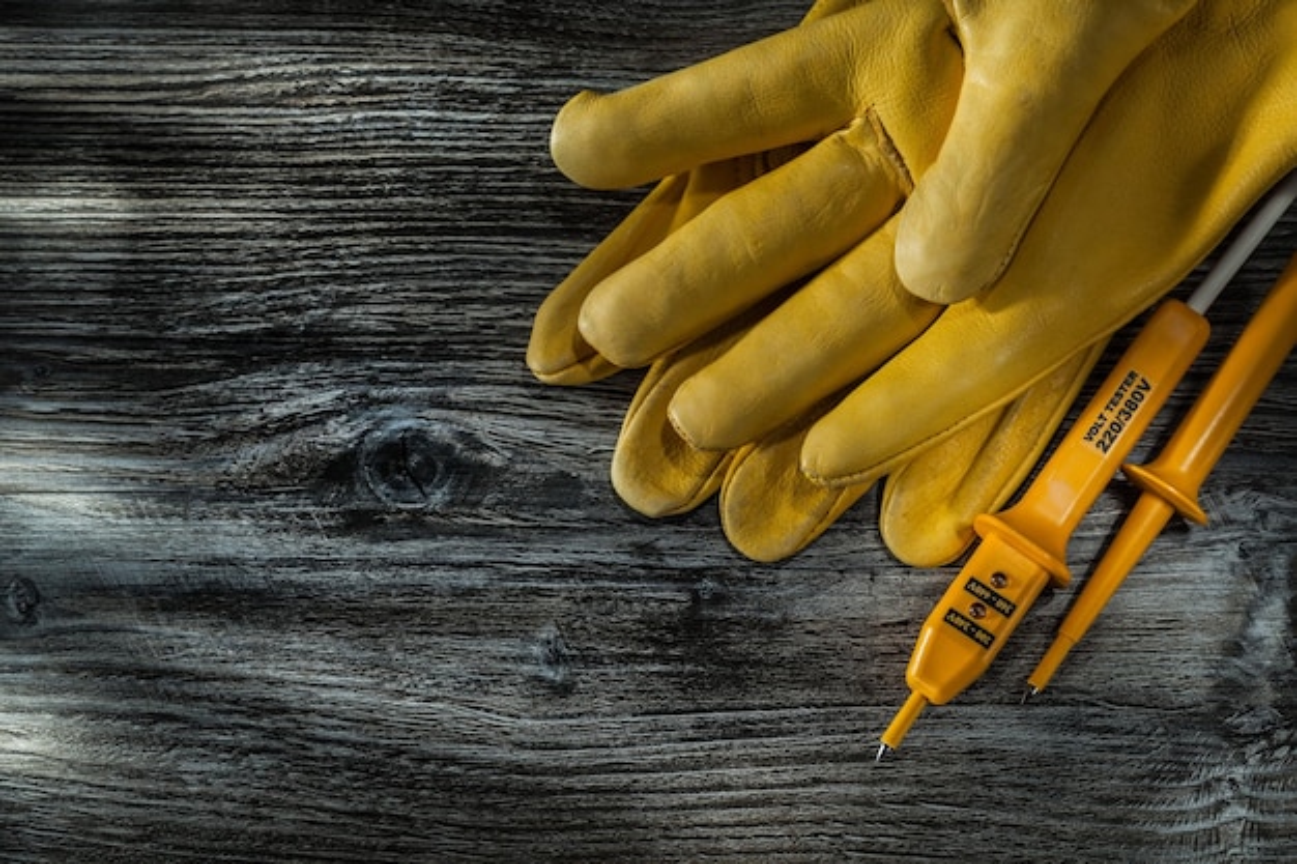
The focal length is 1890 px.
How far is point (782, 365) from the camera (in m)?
0.561
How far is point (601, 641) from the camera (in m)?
0.608
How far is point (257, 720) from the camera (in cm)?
61.1
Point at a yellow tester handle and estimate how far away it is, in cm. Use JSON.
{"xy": [1047, 516], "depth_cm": 58.2}
